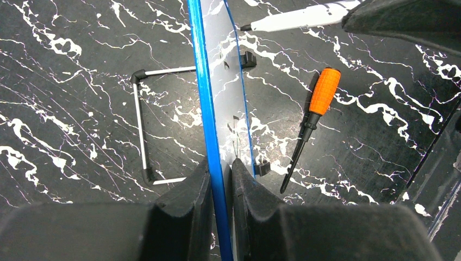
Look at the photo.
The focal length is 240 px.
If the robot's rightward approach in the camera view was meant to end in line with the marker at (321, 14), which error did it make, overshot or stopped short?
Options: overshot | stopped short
stopped short
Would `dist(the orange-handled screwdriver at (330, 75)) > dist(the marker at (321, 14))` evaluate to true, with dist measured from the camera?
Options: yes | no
yes
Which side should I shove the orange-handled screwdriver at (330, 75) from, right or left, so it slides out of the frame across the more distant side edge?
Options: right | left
right
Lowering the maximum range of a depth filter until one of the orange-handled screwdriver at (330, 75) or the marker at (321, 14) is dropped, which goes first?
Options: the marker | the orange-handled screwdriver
the orange-handled screwdriver
